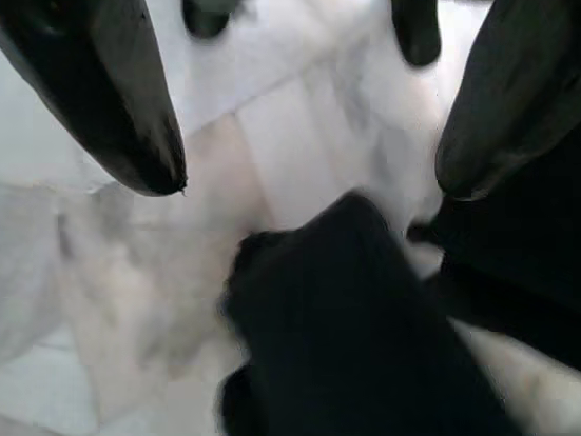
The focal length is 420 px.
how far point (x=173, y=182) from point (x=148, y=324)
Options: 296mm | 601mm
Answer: 601mm
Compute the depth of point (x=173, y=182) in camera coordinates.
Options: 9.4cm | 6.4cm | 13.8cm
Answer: 9.4cm
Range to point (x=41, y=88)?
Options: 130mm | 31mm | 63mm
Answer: 63mm
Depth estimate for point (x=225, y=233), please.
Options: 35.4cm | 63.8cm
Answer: 63.8cm
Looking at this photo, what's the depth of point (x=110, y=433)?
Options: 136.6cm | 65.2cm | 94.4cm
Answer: 65.2cm
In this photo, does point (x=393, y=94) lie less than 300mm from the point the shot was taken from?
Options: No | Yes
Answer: No
